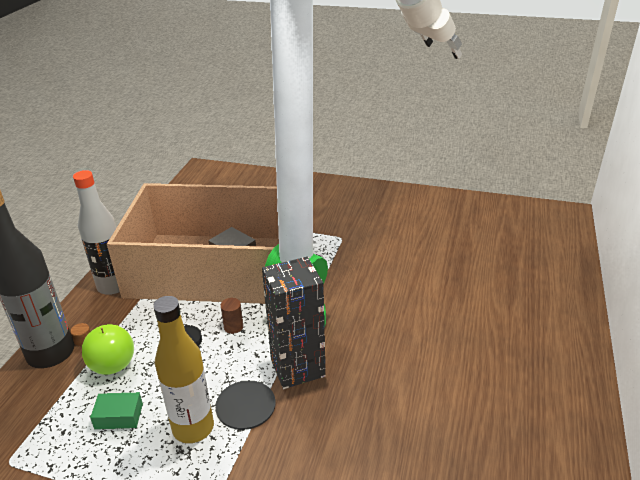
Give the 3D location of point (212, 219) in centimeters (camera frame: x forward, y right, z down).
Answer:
(123.7, -21.3, -4.1)

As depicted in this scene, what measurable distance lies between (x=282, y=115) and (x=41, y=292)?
0.445 meters

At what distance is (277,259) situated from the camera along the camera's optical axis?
0.966 metres

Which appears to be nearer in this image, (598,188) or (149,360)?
(149,360)

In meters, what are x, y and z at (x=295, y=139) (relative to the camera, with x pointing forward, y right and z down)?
(0.834, -0.033, -0.135)

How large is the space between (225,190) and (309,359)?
419mm

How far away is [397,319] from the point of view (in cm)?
105.8

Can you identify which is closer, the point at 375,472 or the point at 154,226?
the point at 375,472

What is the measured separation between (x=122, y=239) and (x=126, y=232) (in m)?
0.021

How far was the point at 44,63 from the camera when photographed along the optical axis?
4236 millimetres

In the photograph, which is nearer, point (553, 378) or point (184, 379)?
point (184, 379)

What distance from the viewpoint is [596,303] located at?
1.080 metres

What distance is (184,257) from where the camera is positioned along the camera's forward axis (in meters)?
1.050

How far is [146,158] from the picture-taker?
3095 millimetres

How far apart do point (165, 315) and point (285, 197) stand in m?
0.248

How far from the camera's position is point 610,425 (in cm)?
87.4

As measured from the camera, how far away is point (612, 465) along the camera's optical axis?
82.3 cm
